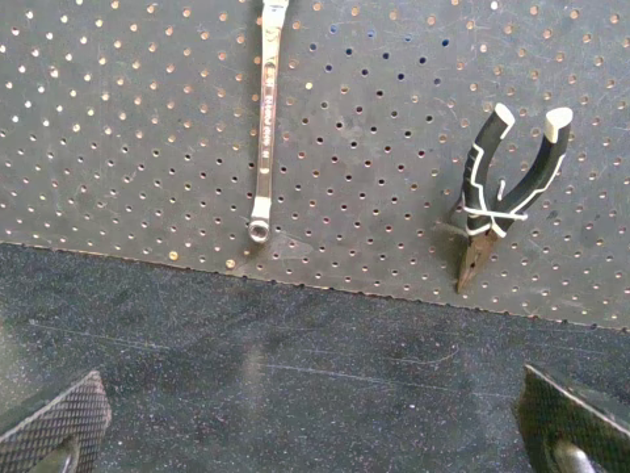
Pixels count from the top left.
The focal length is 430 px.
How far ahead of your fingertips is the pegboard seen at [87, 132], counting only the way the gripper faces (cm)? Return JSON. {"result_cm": 26}
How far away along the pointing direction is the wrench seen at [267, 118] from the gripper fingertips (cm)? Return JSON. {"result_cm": 25}
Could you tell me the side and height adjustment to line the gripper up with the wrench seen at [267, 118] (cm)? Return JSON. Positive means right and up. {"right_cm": -4, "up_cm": 1}
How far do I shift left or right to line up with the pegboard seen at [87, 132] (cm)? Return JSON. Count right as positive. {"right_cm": -19}
